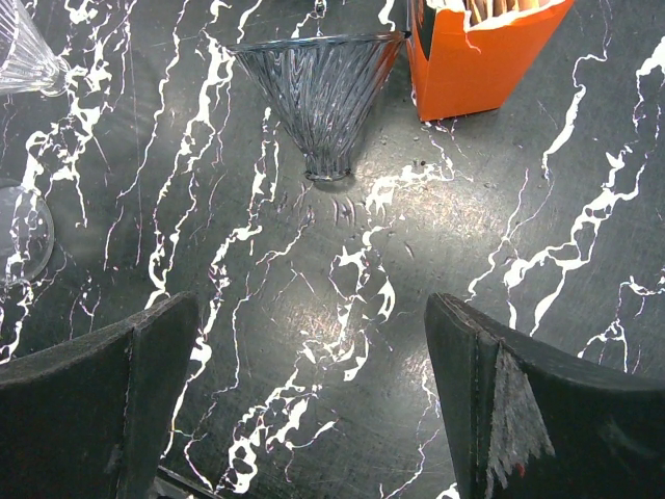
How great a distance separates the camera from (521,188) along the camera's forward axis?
0.273 m

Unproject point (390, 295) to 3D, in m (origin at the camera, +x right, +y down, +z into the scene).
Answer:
(0.040, 0.030, 0.289)

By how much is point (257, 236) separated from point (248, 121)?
8.6 cm

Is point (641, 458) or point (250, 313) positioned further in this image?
point (250, 313)

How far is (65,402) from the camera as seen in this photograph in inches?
2.82

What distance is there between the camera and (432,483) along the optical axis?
0.287m

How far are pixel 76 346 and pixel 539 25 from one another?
0.632 feet

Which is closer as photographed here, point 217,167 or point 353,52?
point 353,52

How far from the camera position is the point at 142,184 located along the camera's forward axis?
0.320m

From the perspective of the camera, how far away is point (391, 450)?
29.2 centimetres

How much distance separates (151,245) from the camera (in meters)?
0.320

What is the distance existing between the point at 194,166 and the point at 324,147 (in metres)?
0.116

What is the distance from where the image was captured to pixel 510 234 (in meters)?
0.275

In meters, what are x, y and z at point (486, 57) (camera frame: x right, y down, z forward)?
(0.071, -0.090, 0.187)

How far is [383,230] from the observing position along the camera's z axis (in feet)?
0.949

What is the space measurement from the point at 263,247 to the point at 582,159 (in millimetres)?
226

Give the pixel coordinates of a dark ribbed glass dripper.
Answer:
(323, 94)

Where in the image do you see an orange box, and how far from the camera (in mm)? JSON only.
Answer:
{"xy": [473, 57], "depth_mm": 186}

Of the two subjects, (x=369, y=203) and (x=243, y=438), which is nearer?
(x=369, y=203)
